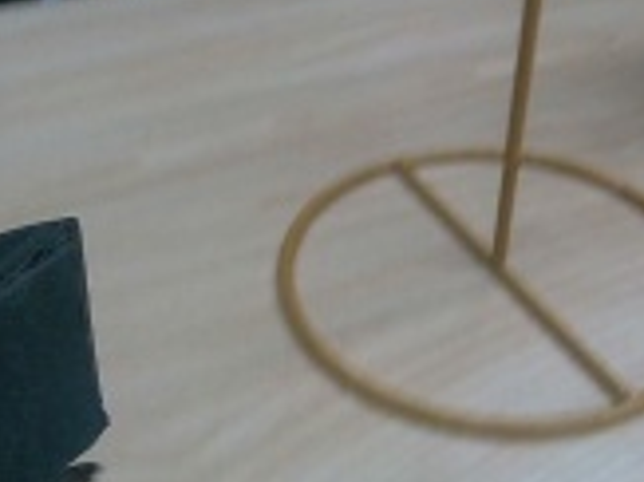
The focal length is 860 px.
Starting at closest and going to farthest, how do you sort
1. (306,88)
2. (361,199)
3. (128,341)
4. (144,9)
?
(128,341) < (361,199) < (306,88) < (144,9)

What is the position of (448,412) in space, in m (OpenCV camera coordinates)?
(0.039, 0.053, 0.261)

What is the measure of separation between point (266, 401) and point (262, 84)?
0.691ft

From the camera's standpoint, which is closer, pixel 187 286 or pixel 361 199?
pixel 187 286

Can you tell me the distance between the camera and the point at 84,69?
1.494ft

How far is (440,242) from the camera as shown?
13.06 inches

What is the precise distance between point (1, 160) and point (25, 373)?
13.05 inches

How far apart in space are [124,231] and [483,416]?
0.533 ft

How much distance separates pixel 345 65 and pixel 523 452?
0.26 m

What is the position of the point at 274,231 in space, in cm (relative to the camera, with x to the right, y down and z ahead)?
(-1.8, -0.4, 34.2)

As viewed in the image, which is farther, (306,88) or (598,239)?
(306,88)

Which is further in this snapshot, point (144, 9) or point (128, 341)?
point (144, 9)

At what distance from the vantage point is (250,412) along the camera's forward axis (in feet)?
0.89

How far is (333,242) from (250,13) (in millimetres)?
226

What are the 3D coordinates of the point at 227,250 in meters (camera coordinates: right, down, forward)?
(-0.035, 0.004, 0.334)

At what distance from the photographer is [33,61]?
1.524 feet

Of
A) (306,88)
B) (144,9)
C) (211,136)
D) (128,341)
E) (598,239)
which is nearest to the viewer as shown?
(128,341)

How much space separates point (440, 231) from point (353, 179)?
0.156 ft

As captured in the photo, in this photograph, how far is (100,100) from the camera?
430 mm

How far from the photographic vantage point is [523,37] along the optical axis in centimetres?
26.3

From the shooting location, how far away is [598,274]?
0.31m

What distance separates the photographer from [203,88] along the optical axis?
438mm

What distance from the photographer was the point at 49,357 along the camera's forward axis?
0.08 m
